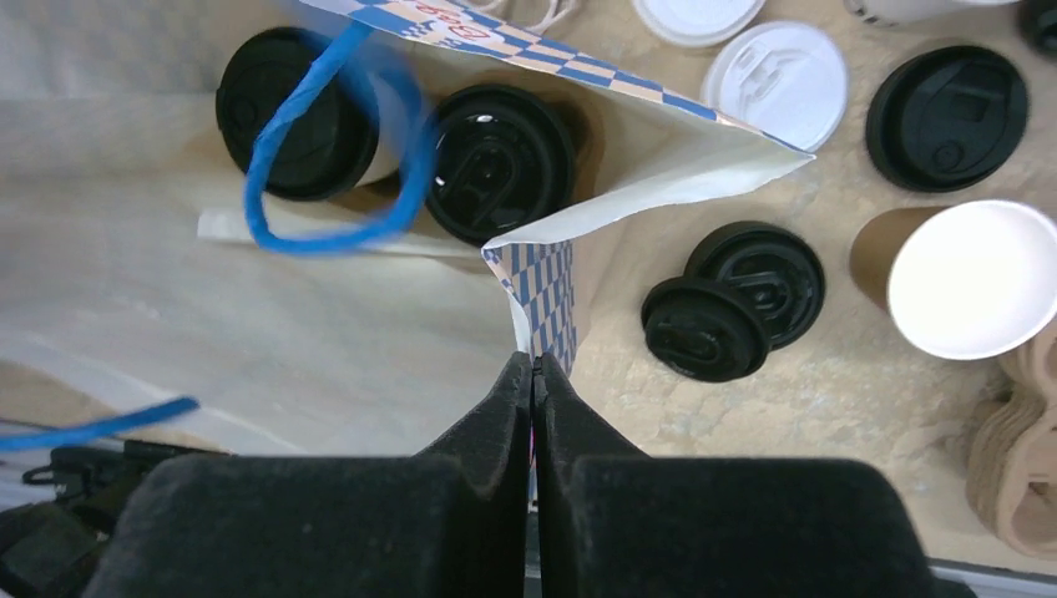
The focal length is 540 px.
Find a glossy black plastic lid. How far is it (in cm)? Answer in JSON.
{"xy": [706, 336], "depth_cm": 35.5}
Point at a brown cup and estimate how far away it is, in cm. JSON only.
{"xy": [883, 237], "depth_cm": 32.5}
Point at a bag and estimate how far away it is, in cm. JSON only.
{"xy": [335, 355], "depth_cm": 44.0}
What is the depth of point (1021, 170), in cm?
35.3
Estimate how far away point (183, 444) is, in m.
0.49
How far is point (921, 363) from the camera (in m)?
0.39
